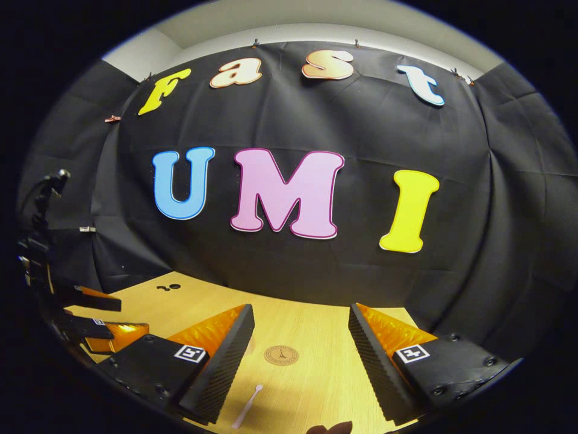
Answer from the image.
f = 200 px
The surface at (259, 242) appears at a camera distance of 0.64 m.
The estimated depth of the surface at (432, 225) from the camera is 0.53 m.
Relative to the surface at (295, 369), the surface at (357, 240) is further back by 0.27 m.
